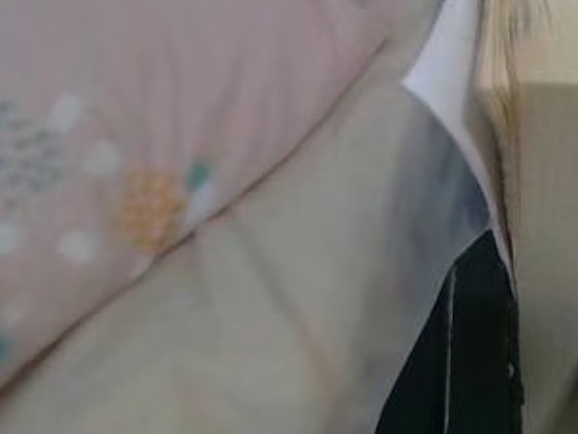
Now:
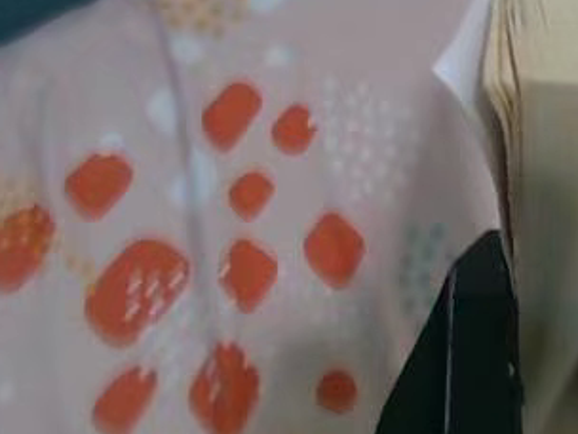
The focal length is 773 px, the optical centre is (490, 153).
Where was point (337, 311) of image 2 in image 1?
out of view
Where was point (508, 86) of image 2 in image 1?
moved
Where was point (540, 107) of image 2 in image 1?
moved
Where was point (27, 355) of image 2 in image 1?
out of view
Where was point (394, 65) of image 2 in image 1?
out of view
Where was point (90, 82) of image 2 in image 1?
out of view
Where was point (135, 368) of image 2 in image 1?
out of view
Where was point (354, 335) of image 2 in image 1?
out of view
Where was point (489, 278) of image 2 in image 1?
on the gripper
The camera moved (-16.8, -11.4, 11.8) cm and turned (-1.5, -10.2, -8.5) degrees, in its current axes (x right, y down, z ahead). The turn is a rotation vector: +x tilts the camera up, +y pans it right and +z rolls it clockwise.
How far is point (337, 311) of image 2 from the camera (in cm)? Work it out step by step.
Match in image 1: out of view, so can't triangulate
Depth by eye ≈ 34.7 cm
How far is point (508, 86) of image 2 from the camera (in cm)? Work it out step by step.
Match in image 1: it moved, so can't triangulate
Depth by eye ≈ 7.6 cm
